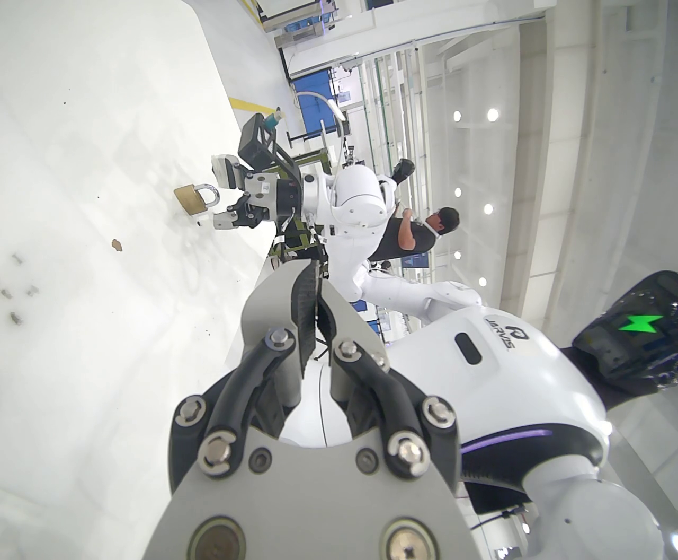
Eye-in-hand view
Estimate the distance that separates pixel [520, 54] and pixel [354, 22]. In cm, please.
Taking depth into account, pixel [520, 54] and pixel [354, 22] are 260.2 cm apart.
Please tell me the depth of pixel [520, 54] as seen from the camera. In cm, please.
The distance from the camera to pixel [520, 54] is 307.5 cm.
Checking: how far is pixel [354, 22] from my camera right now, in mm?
Along the camera's viewing axis, pixel [354, 22] is 3904 mm out.
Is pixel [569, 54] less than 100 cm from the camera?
nope
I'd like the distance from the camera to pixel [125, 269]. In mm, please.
The range from the camera to pixel [125, 269] is 274 mm.
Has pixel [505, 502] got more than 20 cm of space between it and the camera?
yep
